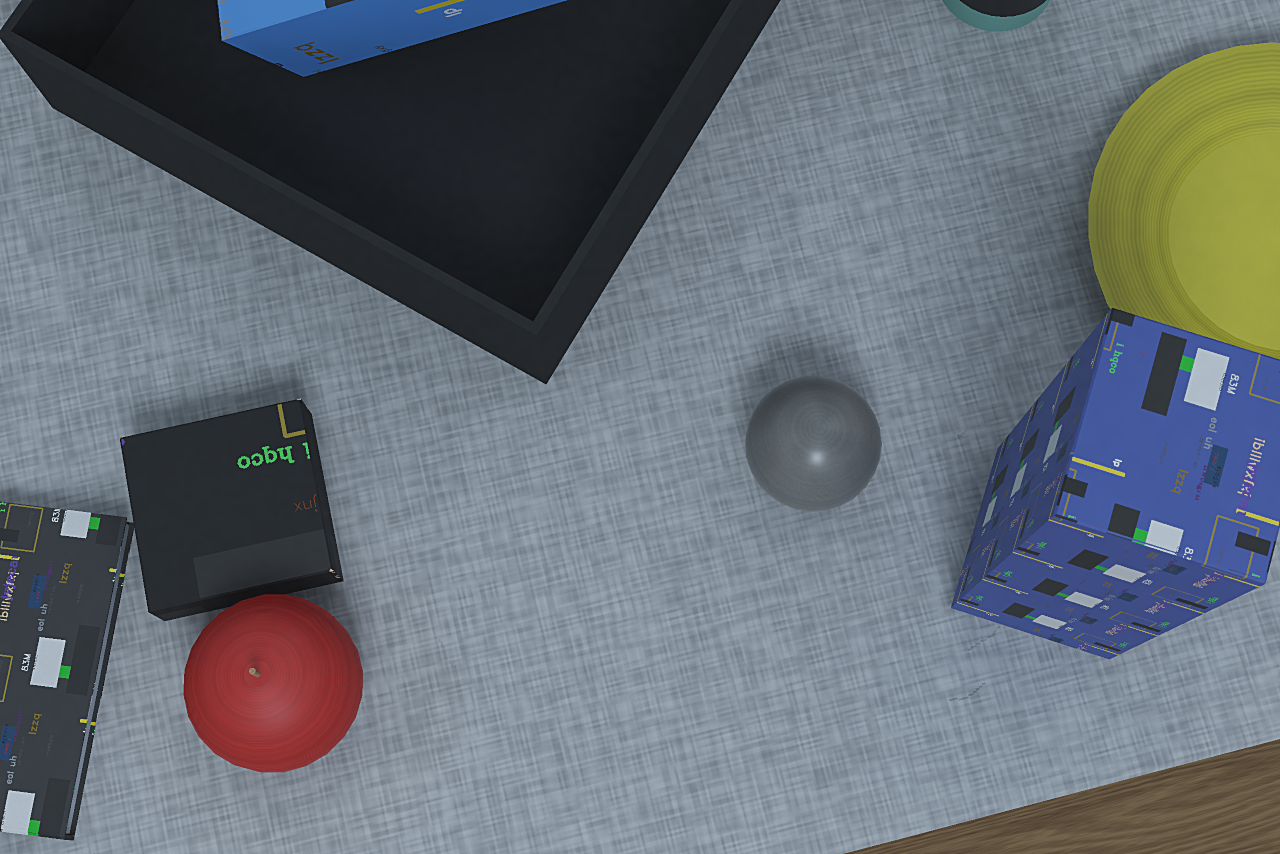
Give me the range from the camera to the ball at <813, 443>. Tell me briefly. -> The ball at <813, 443> sits about 0.747 m away.
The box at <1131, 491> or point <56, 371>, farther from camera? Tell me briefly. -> I'd go with point <56, 371>.
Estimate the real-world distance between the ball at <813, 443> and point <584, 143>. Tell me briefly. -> Best guess: 0.186 m.
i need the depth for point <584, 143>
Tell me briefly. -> It's about 0.835 m away.
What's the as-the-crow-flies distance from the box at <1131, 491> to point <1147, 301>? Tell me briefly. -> About 0.237 m.
